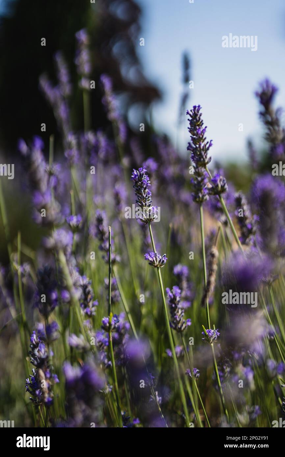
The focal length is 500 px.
To grasp the purple flower spike at <198, 138>, what opening width is needed? Tell me briefly.
Approximately 20 mm.
How far off is the purple flower spike at <198, 138> from the green stem at <170, 336>? Tell me briefly.
My estimate is 167 mm.
Estimate the actual length of the purple flower spike at <198, 138>. Tell me briefly.
It comes to about 54 mm.
